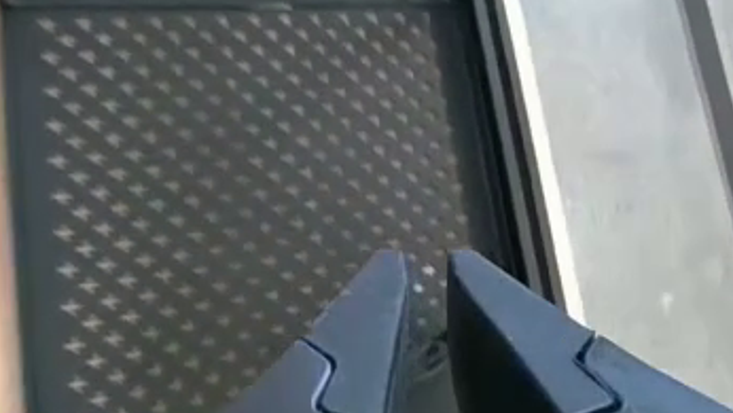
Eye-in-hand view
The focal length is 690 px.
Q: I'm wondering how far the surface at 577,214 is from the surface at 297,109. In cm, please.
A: 111.4 centimetres.
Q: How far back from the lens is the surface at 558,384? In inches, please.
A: 2.6 inches.
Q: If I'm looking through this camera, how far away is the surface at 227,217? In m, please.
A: 0.323 metres.
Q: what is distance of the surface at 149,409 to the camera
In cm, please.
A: 29.9 centimetres.
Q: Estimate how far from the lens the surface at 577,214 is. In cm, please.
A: 136.0 centimetres.
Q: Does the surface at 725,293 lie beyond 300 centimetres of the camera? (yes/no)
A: No.
